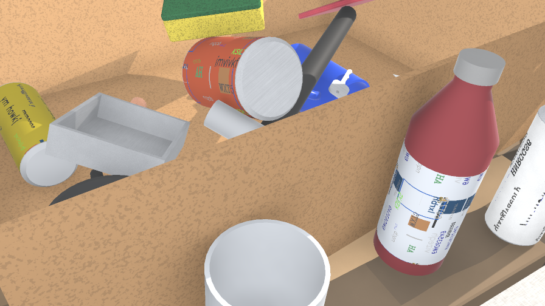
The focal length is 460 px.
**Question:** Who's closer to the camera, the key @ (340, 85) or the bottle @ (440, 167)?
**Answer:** Of the key @ (340, 85) and the bottle @ (440, 167), nearest the camera position is the bottle.

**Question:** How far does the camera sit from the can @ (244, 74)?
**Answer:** In camera coordinates, the can @ (244, 74) has a depth of 383 mm.

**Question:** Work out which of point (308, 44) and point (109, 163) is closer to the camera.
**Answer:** Between point (308, 44) and point (109, 163), the lens is nearest to point (109, 163).

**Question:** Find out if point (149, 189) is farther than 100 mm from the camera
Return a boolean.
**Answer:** True

